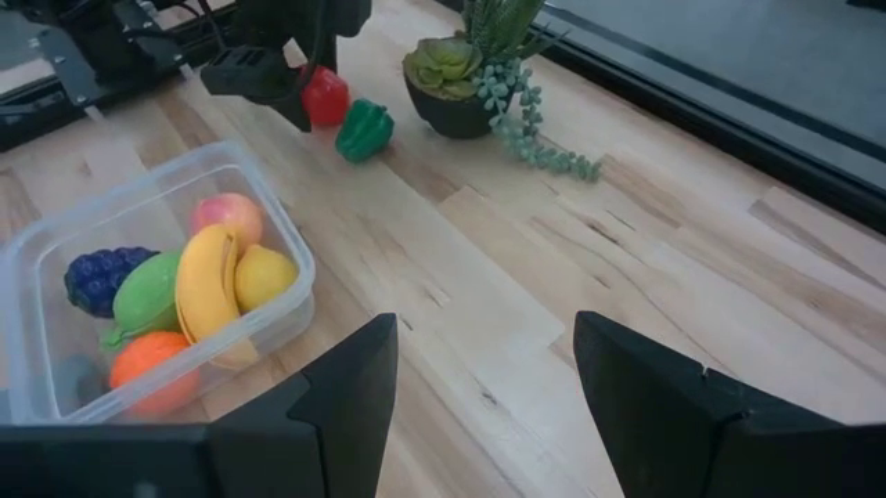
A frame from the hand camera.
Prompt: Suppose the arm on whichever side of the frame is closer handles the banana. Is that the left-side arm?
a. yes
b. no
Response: a

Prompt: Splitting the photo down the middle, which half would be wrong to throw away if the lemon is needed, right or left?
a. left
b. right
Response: a

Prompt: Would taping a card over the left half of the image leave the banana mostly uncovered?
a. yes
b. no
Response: b

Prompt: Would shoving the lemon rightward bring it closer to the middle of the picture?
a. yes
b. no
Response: a

